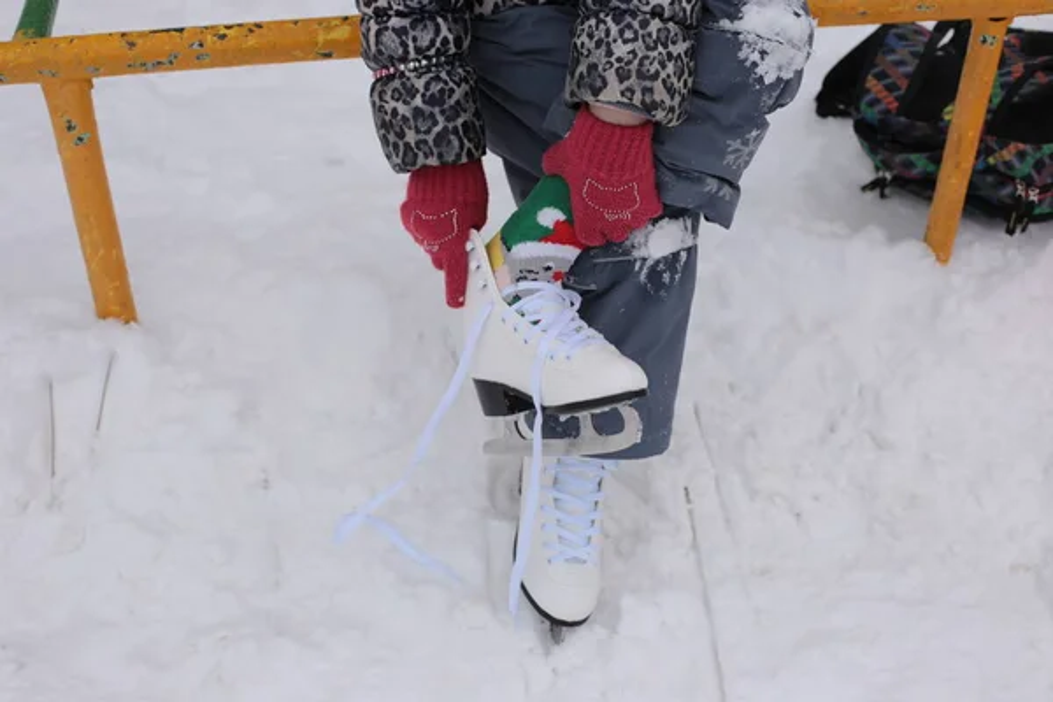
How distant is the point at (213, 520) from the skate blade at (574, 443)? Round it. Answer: Just about 0.6 meters.
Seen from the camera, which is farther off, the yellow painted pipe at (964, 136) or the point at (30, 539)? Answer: I'd go with the yellow painted pipe at (964, 136).
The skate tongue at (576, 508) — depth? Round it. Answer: 2.4 meters from the camera.
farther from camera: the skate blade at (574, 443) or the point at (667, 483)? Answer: The point at (667, 483).
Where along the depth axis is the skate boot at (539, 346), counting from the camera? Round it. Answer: Looks like 2.1 meters.
